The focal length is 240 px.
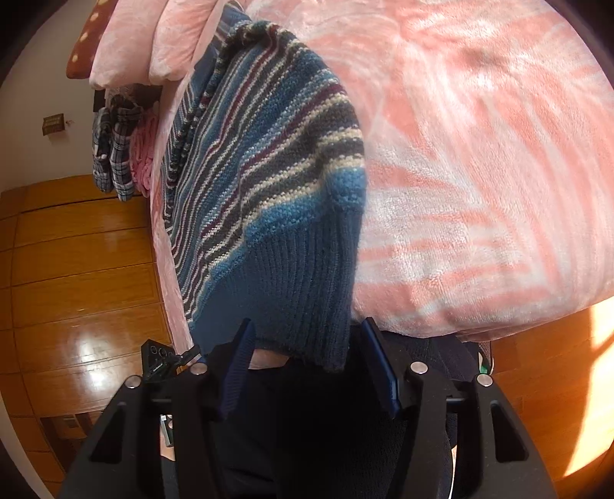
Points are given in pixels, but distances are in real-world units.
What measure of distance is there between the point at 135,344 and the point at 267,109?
2087mm

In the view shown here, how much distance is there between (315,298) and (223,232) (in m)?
0.152

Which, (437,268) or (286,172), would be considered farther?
(286,172)

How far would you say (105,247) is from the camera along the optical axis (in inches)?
61.80

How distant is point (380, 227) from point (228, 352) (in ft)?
0.279

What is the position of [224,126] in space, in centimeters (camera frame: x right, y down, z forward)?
(-9.7, -15.9, 23.0)

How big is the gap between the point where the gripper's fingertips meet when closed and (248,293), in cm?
8.6

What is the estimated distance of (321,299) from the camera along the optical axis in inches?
4.77

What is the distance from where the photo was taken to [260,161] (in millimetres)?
166

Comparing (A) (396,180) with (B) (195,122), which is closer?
(A) (396,180)

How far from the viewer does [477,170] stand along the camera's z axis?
0.223 feet

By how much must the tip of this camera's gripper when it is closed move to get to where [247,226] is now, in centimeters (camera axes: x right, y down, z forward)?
(-5.0, -6.6, 5.8)

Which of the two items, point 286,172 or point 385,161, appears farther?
point 286,172

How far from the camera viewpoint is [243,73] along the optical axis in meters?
0.183

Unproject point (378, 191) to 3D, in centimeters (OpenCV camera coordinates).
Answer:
(3.3, -3.2, 10.2)

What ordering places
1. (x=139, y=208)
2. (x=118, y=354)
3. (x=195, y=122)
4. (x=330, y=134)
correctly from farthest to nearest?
1. (x=139, y=208)
2. (x=118, y=354)
3. (x=195, y=122)
4. (x=330, y=134)

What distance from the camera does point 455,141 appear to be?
0.072m

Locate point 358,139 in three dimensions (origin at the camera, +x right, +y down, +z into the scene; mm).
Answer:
(26, -61, 103)

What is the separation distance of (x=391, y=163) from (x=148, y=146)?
1207mm

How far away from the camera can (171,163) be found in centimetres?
36.0

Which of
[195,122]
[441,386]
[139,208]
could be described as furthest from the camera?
[139,208]

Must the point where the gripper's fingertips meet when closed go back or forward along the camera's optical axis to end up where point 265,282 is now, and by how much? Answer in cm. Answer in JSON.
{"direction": "forward", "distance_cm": 4.2}

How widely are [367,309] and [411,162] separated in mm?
71

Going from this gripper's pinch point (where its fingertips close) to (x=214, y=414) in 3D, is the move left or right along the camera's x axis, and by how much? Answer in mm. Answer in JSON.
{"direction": "left", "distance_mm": 30}

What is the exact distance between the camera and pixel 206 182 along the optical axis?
0.272m

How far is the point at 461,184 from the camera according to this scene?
0.074 meters

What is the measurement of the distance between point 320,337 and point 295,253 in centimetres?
5.1
